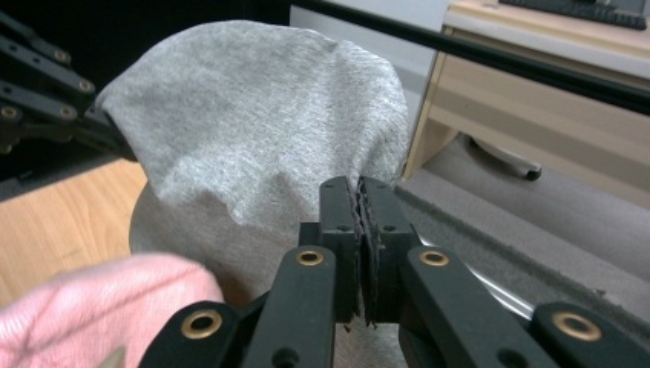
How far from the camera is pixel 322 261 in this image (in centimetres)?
6.9

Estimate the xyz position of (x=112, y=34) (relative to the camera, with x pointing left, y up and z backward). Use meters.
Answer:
(0.872, 0.615, -1.362)

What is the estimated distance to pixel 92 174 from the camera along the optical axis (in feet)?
1.66

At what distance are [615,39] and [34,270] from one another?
133.4cm

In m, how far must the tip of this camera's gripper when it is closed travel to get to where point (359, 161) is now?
0.02

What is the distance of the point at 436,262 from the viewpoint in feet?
0.22

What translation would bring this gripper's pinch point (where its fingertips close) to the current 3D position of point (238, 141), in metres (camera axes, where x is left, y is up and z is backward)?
(0.053, 0.028, -0.059)

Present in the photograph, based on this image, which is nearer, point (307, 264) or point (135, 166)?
point (307, 264)

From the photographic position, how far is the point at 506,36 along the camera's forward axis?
1.02 m

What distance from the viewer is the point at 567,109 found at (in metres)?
1.02

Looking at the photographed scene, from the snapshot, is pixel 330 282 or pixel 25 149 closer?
pixel 330 282

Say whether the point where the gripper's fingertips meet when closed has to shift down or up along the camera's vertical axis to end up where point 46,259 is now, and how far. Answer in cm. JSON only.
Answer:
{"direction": "down", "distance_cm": 8.2}

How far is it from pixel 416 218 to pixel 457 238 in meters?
0.17

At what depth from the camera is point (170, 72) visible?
0.18 meters

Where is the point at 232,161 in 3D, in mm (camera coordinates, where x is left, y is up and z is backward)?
(47, 11, -169)

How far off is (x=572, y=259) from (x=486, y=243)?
0.31 m

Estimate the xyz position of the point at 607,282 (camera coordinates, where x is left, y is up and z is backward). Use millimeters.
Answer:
(-993, -347, -1158)

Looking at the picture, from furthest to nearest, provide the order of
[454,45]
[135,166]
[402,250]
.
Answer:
[454,45] > [135,166] > [402,250]

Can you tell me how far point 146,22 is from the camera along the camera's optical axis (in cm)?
144.7

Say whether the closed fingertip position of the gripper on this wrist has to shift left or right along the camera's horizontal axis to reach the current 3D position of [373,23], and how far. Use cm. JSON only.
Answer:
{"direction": "right", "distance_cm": 13.7}

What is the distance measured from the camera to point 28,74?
0.18 m

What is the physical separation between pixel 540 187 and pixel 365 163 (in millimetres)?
1735

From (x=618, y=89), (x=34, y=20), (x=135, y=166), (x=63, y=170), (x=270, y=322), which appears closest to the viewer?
(x=270, y=322)

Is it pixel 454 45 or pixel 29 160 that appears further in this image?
pixel 29 160

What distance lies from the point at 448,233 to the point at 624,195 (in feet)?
1.78

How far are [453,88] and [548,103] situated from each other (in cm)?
31.2

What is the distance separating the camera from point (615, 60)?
0.88m
